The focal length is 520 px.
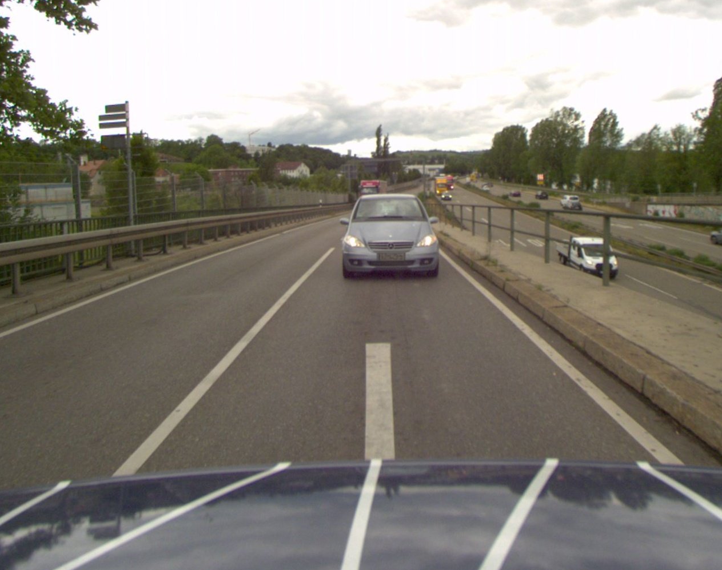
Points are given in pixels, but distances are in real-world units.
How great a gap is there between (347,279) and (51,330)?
457cm

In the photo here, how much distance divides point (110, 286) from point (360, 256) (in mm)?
4429

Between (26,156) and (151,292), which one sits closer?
(151,292)

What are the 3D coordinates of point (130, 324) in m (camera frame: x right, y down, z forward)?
(-3.10, 0.48, 7.29)

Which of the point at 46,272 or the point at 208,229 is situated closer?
the point at 46,272

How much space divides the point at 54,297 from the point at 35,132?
7.25 metres

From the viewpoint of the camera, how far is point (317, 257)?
13.9m

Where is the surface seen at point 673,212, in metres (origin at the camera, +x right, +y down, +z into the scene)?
(38.14, -8.86, 61.77)

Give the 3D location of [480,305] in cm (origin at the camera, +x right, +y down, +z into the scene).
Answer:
(178, 28, 785)

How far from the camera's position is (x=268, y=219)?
23286 millimetres

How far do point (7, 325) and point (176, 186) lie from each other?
9.65 meters

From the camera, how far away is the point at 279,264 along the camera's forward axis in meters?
12.8

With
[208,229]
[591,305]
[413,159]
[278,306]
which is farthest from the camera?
[413,159]

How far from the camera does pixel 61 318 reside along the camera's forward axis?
7707 mm

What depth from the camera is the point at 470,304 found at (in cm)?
791

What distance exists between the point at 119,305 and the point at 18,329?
1.64 meters

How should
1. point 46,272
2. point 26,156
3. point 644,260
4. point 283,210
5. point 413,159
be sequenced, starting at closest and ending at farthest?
1. point 46,272
2. point 26,156
3. point 283,210
4. point 644,260
5. point 413,159

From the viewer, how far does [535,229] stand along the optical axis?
55.4 metres

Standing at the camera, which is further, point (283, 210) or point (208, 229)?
point (283, 210)

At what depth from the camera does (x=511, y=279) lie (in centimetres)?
894

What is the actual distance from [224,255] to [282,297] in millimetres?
6995

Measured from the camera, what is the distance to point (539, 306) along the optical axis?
6814 millimetres

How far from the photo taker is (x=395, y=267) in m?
9.07
